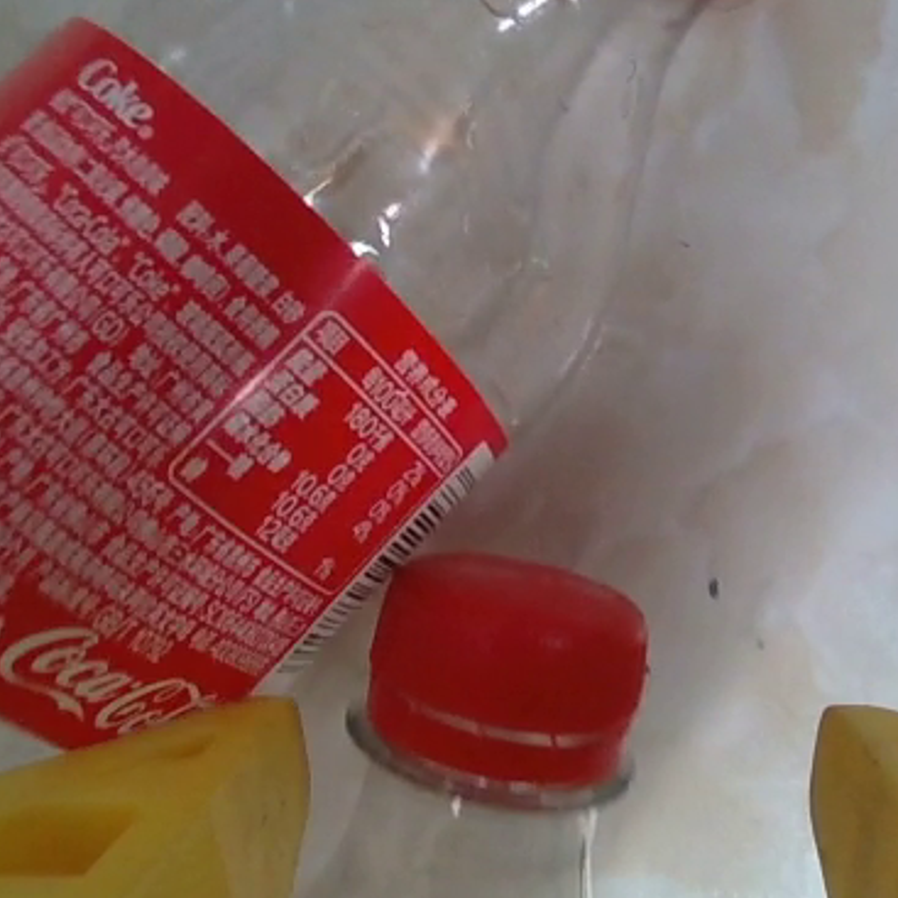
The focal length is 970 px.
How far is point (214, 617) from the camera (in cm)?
7.9
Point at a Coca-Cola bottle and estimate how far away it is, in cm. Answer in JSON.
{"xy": [103, 439], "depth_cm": 7.3}
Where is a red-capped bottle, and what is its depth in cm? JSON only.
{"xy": [507, 671], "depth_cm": 9.4}
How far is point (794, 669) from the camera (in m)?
0.137
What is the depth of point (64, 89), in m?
0.076
